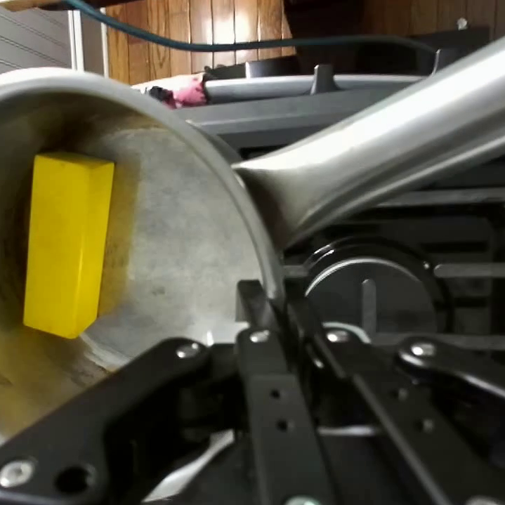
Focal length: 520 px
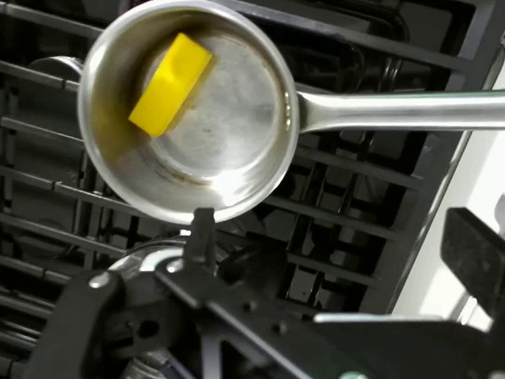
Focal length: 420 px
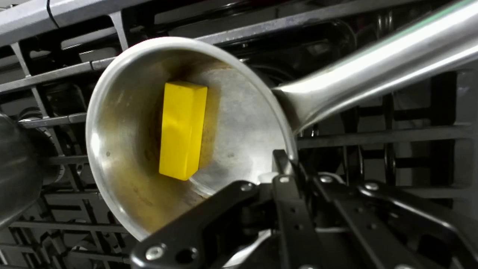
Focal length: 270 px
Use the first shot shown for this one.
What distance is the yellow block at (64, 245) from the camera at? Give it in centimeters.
The yellow block at (64, 245) lies at roughly 21.8 centimeters from the camera.
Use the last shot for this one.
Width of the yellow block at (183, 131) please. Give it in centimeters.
Side to side, the width of the yellow block at (183, 131) is about 3.4 centimeters.
